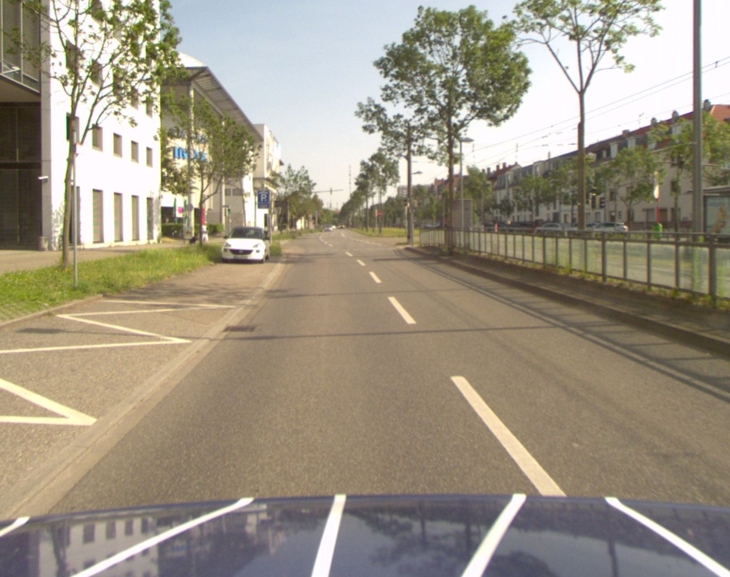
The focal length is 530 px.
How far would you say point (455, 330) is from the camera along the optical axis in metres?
8.45

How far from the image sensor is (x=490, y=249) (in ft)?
55.3

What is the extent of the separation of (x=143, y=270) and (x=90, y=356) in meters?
9.53

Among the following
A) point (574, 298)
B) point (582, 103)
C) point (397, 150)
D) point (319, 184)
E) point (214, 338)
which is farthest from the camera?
point (319, 184)

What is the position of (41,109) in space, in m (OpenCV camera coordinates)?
(-14.48, -7.97, 22.25)

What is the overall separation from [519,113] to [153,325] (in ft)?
65.8

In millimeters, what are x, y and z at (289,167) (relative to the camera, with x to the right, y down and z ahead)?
(-9205, -14605, 62369)

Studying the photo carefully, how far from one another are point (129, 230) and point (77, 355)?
2749cm

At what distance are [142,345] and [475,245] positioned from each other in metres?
13.8

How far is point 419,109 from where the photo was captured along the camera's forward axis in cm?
2141

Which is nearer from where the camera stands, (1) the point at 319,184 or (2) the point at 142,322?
(2) the point at 142,322

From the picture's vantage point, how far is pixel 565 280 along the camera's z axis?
37.6 feet

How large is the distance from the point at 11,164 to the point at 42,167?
1.45 metres

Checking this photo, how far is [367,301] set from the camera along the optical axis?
11838 mm

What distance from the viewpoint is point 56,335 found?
7963 mm

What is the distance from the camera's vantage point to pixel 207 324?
9385mm

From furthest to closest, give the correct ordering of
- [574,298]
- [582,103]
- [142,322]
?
[582,103]
[574,298]
[142,322]

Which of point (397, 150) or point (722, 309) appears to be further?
point (397, 150)

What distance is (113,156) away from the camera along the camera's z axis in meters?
29.0

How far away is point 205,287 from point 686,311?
10.8 m

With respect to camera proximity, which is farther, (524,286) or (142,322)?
(524,286)

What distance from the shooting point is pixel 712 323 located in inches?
278

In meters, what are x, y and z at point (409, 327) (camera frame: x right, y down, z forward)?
(0.69, 0.61, 8.72)
